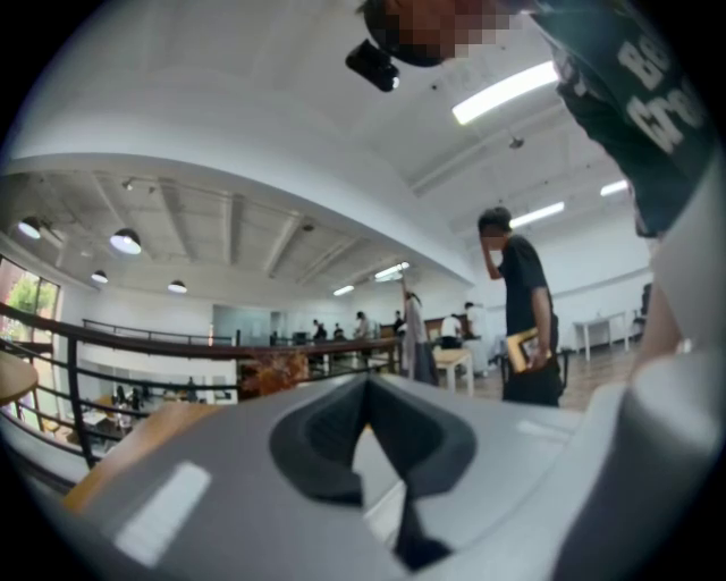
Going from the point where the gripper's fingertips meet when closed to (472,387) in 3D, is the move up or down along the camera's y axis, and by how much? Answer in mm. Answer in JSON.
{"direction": "down", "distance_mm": 1327}

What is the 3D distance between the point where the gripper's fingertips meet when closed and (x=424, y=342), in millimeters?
1367

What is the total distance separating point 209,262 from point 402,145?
6.422 meters

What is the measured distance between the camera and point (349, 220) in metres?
1.631

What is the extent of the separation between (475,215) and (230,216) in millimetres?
5504

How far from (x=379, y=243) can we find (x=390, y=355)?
4.405 feet

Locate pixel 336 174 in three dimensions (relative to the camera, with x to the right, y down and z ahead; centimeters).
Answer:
(-28.8, -124.2, 160.8)

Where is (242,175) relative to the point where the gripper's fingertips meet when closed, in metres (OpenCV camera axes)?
(-0.901, -0.905, 0.854)

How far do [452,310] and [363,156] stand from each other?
15.452ft

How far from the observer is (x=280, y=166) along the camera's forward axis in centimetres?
119.3

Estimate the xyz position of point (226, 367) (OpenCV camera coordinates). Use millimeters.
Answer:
(-3697, 2069, 3667)

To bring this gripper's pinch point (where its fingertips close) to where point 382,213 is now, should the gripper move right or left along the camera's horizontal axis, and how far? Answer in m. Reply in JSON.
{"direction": "right", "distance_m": 0.230}

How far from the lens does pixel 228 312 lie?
5297 mm

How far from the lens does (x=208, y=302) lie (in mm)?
4417

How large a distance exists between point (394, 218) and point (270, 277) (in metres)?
5.258

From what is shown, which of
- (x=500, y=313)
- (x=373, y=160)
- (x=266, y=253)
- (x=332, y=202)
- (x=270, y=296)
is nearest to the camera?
(x=332, y=202)

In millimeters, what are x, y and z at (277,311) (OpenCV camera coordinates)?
(-3098, 755, 5767)

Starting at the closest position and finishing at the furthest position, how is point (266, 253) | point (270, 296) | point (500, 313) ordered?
point (500, 313)
point (266, 253)
point (270, 296)

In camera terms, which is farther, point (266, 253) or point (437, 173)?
point (266, 253)

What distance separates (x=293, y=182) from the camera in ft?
4.097

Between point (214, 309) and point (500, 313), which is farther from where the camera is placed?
point (214, 309)

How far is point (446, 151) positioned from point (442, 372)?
4507 mm

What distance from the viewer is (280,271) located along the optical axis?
578.3 centimetres

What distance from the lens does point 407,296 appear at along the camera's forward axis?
1.547m

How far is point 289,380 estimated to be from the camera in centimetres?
52.0

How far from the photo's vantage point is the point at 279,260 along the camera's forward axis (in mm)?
5101

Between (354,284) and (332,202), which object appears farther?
(354,284)
